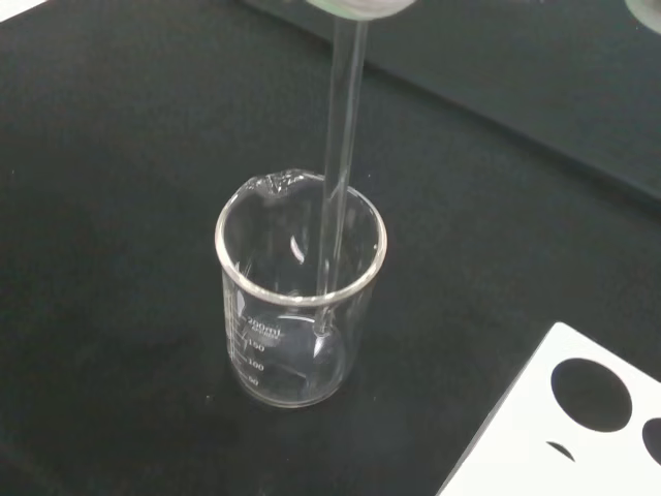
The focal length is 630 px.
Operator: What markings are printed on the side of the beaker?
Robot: It has a white volume scale with the numbers 50, 100, 150 and 200ml.
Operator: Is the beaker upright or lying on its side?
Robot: Standing upright
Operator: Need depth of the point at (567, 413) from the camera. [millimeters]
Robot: About 231 millimeters.
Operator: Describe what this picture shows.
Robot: A clear glass beaker stands on a dark surface with a thin glass rod reaching down into it, and part of a white object with round holes is visible at the lower right.
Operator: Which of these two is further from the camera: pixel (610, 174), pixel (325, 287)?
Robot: Pixel (610, 174).
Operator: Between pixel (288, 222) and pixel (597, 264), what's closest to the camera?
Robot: Pixel (288, 222).
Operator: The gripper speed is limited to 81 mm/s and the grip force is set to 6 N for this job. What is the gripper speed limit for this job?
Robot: The gripper speed limit is 81 mm/s.
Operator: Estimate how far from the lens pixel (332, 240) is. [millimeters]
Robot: About 277 millimeters.
